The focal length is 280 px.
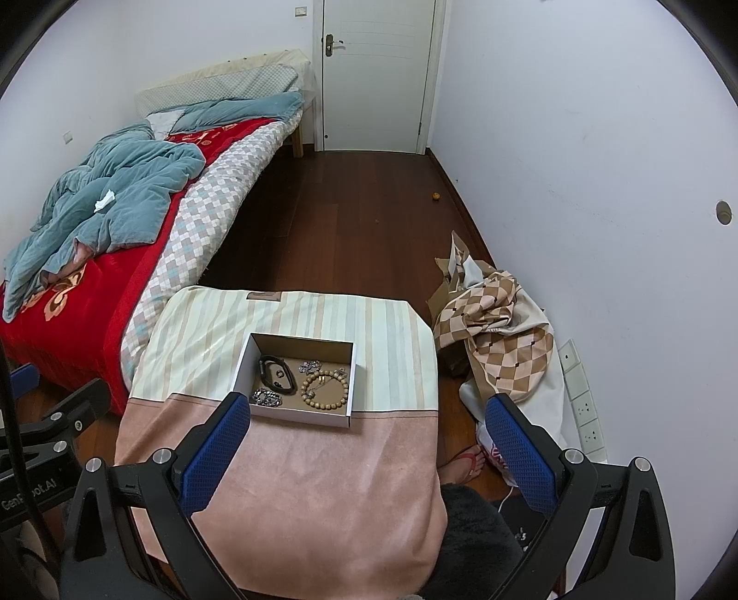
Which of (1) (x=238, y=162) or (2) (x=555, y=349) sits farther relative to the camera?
(1) (x=238, y=162)

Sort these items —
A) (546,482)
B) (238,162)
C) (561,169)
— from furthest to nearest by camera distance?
(238,162), (561,169), (546,482)

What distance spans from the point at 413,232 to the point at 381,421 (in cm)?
120.6

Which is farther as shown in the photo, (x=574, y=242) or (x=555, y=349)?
(x=555, y=349)

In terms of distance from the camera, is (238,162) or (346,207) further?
(346,207)

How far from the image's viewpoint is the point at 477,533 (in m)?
0.335

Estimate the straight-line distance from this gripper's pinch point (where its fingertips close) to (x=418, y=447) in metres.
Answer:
0.340

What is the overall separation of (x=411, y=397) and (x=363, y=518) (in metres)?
0.215

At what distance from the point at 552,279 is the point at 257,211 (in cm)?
153.2

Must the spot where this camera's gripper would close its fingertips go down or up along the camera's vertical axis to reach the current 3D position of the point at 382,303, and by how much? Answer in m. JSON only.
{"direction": "up", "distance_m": 0.057}

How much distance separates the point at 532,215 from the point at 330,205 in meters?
1.105

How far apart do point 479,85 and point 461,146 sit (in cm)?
44.2

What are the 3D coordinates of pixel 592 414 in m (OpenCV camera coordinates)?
(0.627, 0.282, 0.569)

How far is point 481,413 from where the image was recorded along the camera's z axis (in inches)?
31.27

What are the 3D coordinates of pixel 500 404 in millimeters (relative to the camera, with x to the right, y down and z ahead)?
(52, 36, 99)

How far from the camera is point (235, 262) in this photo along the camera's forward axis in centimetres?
124.5

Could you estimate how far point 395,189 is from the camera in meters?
1.733

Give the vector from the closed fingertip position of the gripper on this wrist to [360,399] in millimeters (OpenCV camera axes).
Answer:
(-11, 105, 325)

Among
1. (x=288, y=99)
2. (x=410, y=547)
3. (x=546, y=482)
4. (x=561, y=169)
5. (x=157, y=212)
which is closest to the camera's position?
(x=546, y=482)

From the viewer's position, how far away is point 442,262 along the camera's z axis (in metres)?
1.045

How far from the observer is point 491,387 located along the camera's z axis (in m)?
0.697

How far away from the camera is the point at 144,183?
620mm

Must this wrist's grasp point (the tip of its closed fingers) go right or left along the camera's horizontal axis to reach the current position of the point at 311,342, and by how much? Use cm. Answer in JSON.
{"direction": "left", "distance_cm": 8.9}

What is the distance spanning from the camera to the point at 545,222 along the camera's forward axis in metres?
0.807

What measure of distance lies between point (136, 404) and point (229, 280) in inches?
34.10

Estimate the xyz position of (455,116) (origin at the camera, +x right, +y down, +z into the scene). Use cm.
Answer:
(57.1, -128.4, 146.1)

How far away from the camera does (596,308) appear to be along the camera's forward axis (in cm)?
59.3
